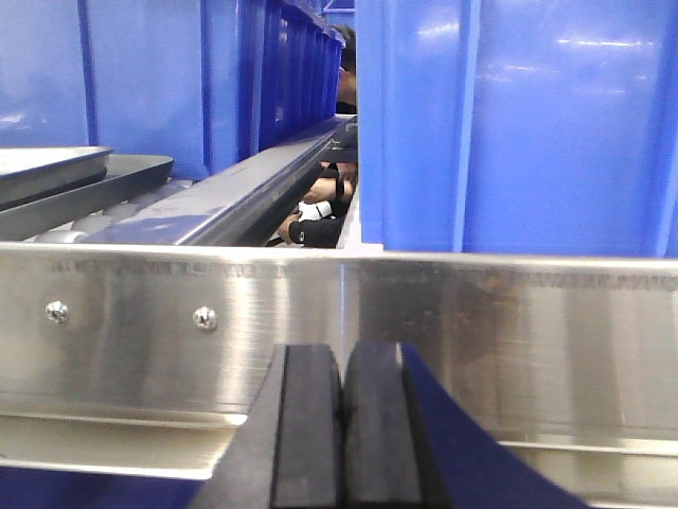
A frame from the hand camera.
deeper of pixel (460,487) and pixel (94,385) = pixel (94,385)
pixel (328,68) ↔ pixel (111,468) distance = 66.9 centimetres
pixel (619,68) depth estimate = 19.0 centimetres
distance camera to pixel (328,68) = 78.5 centimetres
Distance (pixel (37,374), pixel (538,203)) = 21.6 centimetres
